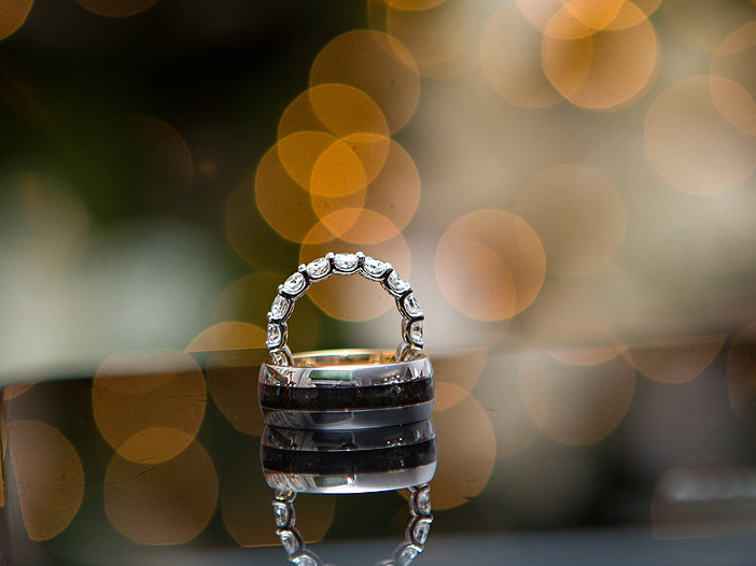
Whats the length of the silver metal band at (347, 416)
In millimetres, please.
21 millimetres.
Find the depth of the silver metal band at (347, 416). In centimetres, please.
16.8 centimetres.
